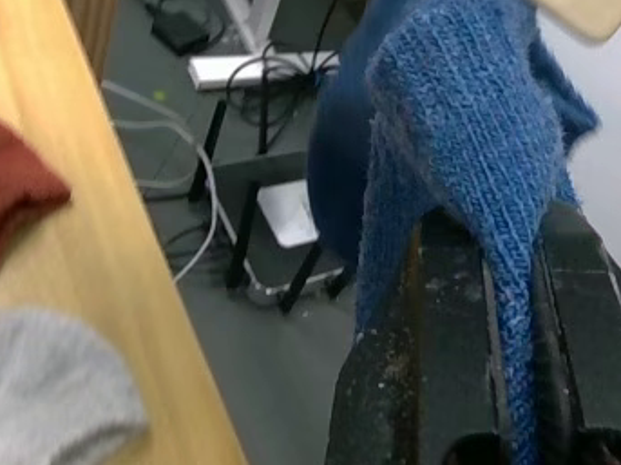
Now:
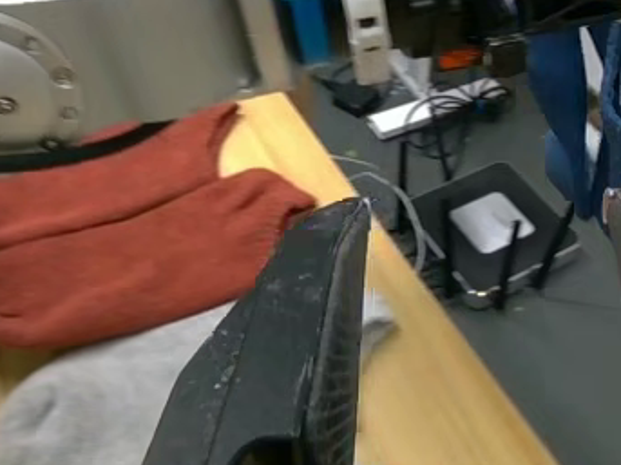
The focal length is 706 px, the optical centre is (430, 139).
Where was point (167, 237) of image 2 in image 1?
out of view
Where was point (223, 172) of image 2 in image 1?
out of view
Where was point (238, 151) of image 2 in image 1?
out of view
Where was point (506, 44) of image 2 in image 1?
moved
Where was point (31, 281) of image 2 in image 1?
out of view
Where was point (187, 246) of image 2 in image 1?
out of view
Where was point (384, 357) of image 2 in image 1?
out of view
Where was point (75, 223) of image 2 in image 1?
out of view
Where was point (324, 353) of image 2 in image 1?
on the gripper
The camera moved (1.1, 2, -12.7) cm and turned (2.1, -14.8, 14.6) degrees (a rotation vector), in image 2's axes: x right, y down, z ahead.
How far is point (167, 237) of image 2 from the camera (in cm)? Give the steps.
In image 1: out of view, so can't triangulate
Depth by eye ≈ 39.3 cm
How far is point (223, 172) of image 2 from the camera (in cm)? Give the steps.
In image 1: out of view, so can't triangulate
Depth by eye ≈ 44.2 cm
